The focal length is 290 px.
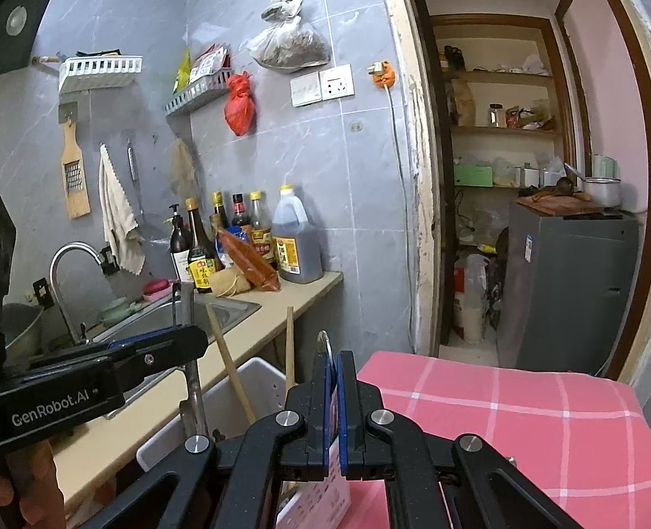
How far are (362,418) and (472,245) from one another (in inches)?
74.86

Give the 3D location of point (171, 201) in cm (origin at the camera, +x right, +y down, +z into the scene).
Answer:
(-51.5, -22.2, 86.2)

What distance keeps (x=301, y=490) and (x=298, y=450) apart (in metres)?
0.096

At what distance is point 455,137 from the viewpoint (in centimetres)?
166.2

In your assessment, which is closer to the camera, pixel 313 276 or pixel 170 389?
pixel 170 389

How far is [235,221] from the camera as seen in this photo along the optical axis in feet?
2.752

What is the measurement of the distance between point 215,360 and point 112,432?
0.227 meters

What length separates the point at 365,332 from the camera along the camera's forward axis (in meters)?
0.818

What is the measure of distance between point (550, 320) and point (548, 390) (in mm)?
803

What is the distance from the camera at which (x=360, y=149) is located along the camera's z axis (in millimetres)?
653

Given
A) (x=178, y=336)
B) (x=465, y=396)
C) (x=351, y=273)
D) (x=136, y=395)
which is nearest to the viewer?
(x=178, y=336)

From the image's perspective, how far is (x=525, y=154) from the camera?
1.461 meters

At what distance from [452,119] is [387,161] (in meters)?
1.320

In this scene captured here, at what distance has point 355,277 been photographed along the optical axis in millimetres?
776

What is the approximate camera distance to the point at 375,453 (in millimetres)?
64

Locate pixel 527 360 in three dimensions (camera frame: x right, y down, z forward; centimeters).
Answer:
(82.9, 37.7, 92.5)

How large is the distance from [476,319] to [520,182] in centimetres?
89.5

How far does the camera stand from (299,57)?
22.25 inches

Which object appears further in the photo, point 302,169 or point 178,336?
point 302,169

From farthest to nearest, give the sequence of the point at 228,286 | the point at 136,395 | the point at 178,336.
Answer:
the point at 228,286 > the point at 136,395 > the point at 178,336

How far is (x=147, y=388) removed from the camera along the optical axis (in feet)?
1.254

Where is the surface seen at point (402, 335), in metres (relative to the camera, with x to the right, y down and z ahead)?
(0.213, 0.193, 0.765)

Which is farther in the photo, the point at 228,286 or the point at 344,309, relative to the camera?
the point at 344,309
